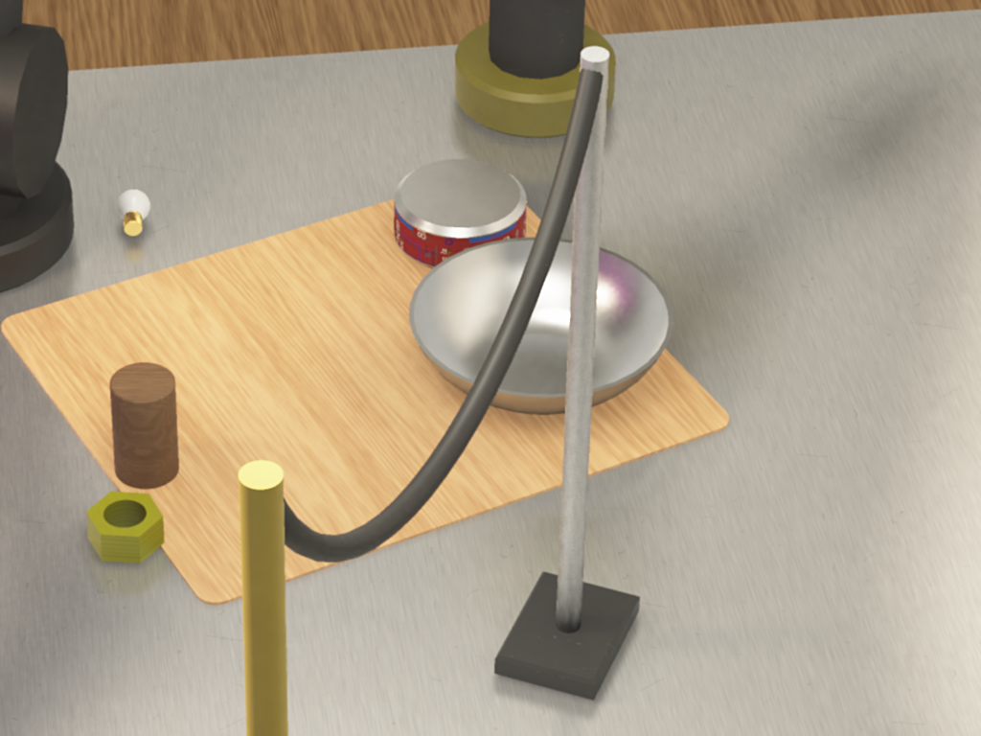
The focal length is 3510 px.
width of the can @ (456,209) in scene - 0.09 metres
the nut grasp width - 0.04 metres
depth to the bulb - 2.26 metres
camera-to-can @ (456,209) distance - 2.23 metres
